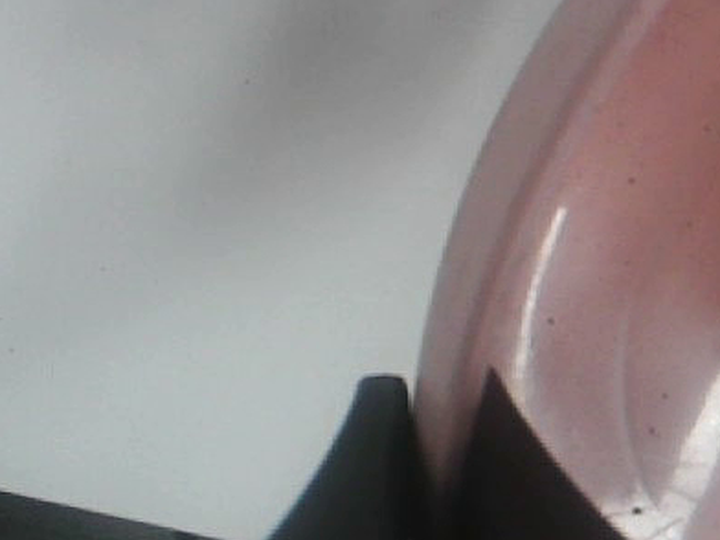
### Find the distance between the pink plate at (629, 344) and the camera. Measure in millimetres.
133 millimetres.

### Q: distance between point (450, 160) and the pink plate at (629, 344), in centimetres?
10.7 centimetres.

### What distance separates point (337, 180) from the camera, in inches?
8.8 inches.

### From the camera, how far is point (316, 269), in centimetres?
23.0 centimetres.

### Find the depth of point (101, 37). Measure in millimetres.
193 millimetres.

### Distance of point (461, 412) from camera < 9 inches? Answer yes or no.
Yes.

